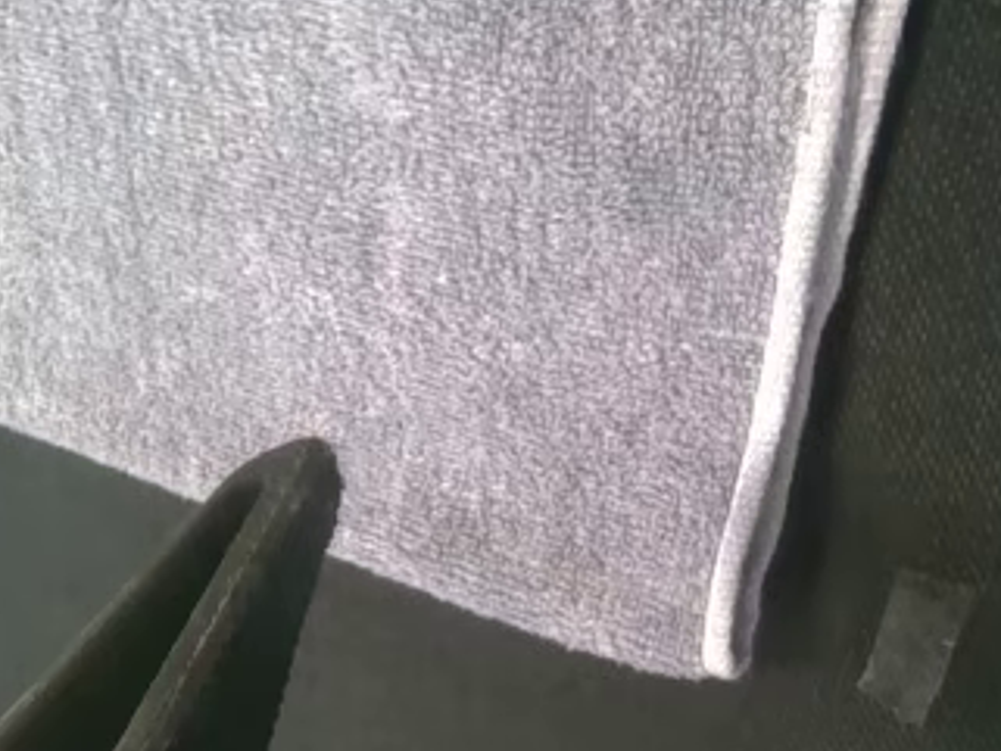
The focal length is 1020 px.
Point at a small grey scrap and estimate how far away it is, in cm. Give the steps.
Location: (915, 643)
Endpoints: (877, 633), (948, 657)
Size in the image = sqrt((948 - 877)**2 + (657 - 633)**2) = 75 px
Actual size ~ 1.3 cm
Distance = focal length * actual size / size in the image = 1020 * 1.3 / 75 = 17.7 cm
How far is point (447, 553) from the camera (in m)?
0.217
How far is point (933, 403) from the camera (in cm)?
17.0
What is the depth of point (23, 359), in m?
0.248
